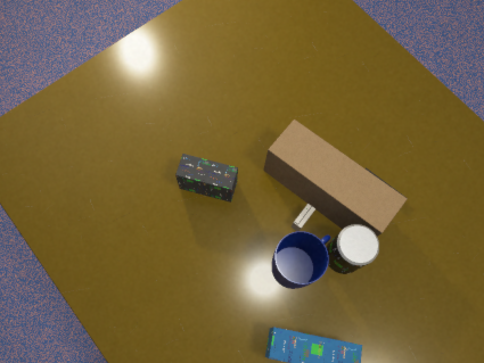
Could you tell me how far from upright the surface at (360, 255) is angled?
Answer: 90°
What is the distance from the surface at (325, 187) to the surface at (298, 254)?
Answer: 14.9 cm
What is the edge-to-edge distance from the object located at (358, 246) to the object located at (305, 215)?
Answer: 6.0 cm
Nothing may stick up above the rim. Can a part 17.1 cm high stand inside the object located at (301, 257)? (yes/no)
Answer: no
